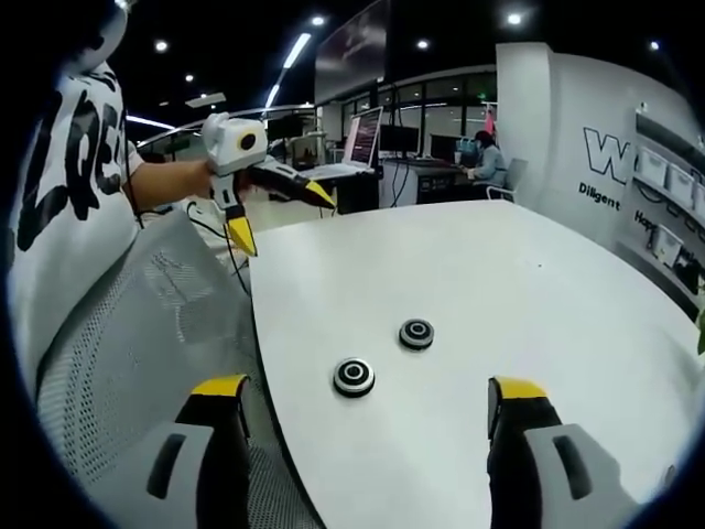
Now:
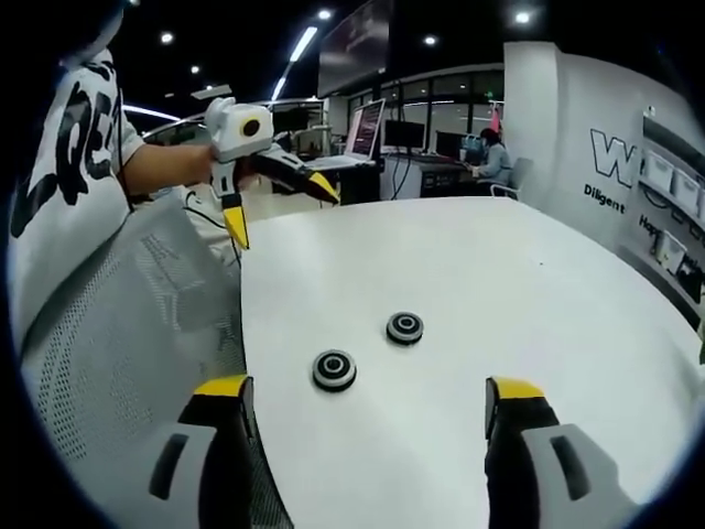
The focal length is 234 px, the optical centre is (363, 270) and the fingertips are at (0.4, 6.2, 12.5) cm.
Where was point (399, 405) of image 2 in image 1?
[415, 406]
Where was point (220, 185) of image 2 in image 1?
[222, 198]
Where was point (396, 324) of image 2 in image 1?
[408, 330]
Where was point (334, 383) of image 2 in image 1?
[354, 389]
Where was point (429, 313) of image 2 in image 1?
[437, 318]
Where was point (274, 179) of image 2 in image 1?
[271, 189]
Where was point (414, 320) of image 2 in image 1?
[425, 326]
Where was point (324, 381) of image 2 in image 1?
[345, 388]
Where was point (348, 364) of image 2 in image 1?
[367, 370]
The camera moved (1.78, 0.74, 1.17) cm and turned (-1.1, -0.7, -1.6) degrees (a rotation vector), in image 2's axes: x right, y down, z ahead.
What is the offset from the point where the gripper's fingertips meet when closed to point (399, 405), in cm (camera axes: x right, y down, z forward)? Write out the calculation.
In image 1: (415, 406)
Lens distortion: too large to triangulate
Estimated depth ≈ 19.2 cm
Right of the camera ≈ 3.4 cm
Down from the camera ≈ 12.7 cm
Offset = (right, down, depth) - fingertips = (3.4, 12.7, 19.2) - (0.4, 6.2, 12.5) = (3.0, 6.5, 6.7) cm
Between the fingers? no
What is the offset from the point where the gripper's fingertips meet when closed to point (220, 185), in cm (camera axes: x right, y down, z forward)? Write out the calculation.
In image 1: (222, 198)
Lens distortion: too large to triangulate
Estimated depth ≈ 22.4 cm
Right of the camera ≈ -16.7 cm
Down from the camera ≈ -10.0 cm
Offset = (right, down, depth) - fingertips = (-16.7, -10.0, 22.4) - (0.4, 6.2, 12.5) = (-17.1, -16.2, 9.9) cm
Between the fingers? no
